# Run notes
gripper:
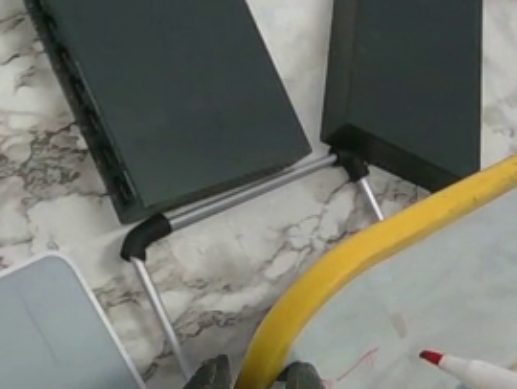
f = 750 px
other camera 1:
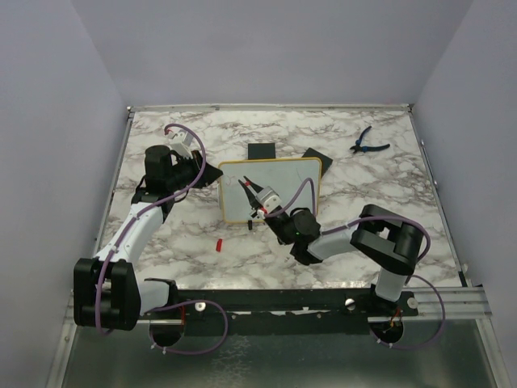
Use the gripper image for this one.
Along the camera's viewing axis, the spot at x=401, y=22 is 44.3cm out.
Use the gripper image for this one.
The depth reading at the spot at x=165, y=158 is 33.0cm.
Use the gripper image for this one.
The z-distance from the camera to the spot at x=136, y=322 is 32.2cm.
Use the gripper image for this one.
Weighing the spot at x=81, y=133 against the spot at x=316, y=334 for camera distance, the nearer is the spot at x=316, y=334.
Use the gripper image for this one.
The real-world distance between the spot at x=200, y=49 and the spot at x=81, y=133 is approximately 6.8cm.
